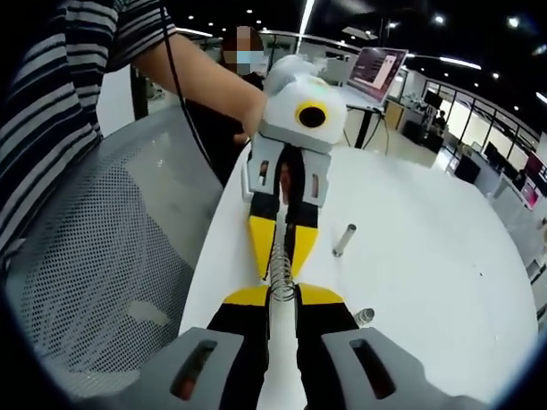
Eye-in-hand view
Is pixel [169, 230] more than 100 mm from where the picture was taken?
Yes
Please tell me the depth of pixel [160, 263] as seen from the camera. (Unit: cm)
20.5
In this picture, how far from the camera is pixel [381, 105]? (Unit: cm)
48.2
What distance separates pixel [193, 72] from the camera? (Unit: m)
0.193
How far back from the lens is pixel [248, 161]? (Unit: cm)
17.0
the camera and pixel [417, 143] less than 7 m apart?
Yes
